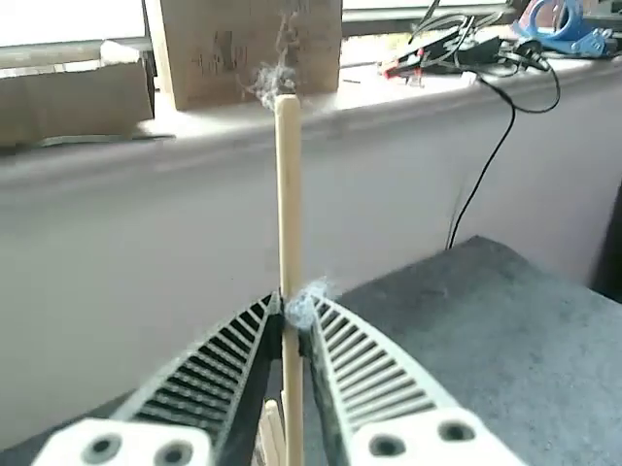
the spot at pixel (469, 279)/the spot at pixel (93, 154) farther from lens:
the spot at pixel (469, 279)
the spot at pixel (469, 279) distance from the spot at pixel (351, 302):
0.177 m
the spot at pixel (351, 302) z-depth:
0.574 m
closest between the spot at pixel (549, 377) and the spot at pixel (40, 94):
the spot at pixel (40, 94)
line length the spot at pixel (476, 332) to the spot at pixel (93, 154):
0.444 m
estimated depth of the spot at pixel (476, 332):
0.522 m
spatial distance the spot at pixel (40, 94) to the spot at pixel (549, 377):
0.525 m
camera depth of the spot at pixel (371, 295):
0.587 m
